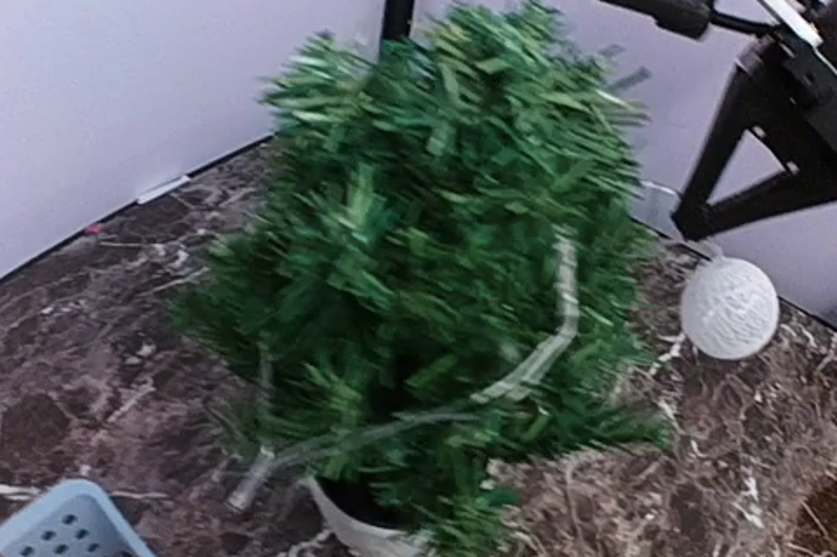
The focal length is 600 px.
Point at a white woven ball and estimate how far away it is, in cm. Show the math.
Location: (729, 298)
Opposite edges: (722, 357), (738, 259)
Span in pixels = √((738 - 722)² + (357 - 259)²) = 99 px
Physical span ≈ 5.0 cm
Depth = focal length × physical span / span in pixels = 600 × 5.0 / 99 = 30.3 cm
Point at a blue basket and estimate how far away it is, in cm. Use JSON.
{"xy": [63, 536], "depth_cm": 22.2}
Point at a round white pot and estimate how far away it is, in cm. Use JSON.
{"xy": [385, 545], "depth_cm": 29.2}
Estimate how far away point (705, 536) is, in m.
0.369
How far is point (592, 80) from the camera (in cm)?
17.1
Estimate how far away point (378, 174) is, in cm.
16.0
